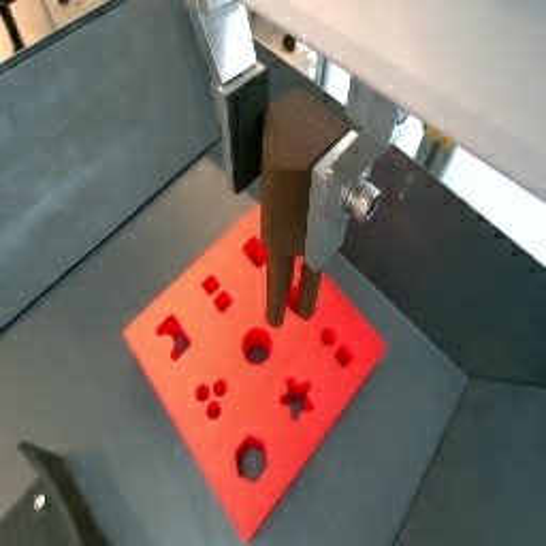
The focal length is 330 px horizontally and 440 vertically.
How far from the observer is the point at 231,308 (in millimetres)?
419

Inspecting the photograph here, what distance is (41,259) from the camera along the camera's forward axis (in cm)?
46.7

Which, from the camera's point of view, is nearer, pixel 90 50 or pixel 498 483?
pixel 498 483

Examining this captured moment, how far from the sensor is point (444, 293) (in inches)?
16.64

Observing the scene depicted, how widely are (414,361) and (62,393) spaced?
0.46m

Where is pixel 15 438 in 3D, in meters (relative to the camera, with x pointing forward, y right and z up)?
(0.400, -0.305, -0.151)

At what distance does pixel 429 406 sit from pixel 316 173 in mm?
395

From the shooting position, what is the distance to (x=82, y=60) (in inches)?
19.06

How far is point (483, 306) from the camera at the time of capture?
1.292 ft

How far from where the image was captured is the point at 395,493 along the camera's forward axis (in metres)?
0.39

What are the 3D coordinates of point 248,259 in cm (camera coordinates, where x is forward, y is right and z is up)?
(44.8, -2.4, 1.4)

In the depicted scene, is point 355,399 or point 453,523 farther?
point 355,399

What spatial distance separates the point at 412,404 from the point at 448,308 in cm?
10.4

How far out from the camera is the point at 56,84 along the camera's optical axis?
1.539 feet

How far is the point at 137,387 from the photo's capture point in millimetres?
429

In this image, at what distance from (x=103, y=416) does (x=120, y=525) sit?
0.321ft

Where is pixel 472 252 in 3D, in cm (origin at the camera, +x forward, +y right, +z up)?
(38.0, 23.7, 1.8)

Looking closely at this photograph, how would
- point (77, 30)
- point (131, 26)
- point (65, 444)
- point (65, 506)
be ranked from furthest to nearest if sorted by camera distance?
point (131, 26) → point (77, 30) → point (65, 444) → point (65, 506)

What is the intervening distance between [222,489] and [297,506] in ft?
0.32

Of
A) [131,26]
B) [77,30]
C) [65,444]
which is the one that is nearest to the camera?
[65,444]

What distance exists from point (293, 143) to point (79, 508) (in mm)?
381

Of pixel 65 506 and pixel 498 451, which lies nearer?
pixel 65 506

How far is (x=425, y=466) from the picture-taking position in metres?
0.40
